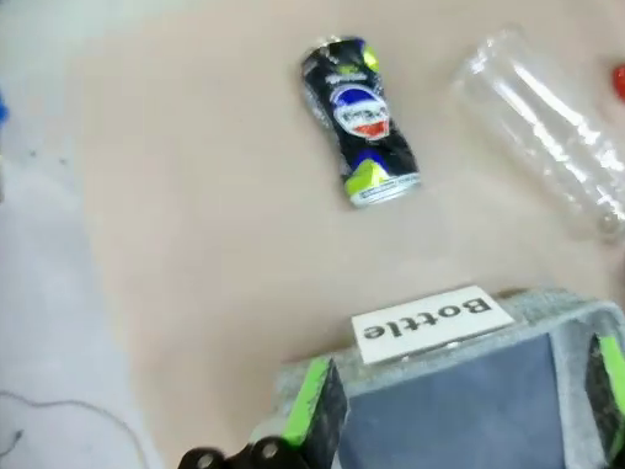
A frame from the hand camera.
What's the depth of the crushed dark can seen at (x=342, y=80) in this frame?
31.9 centimeters.

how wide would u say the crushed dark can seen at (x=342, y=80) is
Best guess: 4.9 centimeters.

